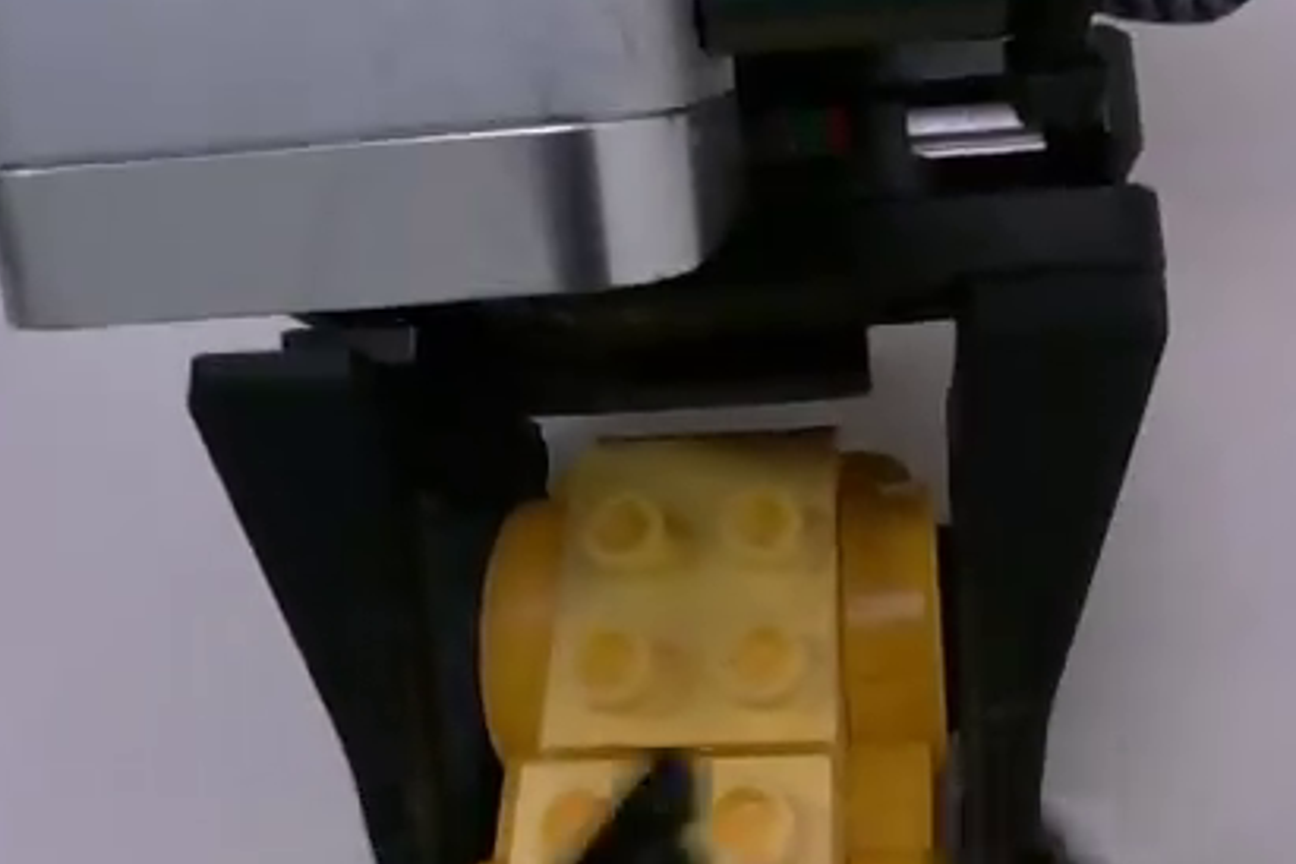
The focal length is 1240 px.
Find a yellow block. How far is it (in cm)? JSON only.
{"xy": [698, 562], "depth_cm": 13.5}
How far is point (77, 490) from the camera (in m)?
0.202
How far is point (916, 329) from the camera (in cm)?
21.6
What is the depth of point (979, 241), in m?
0.122
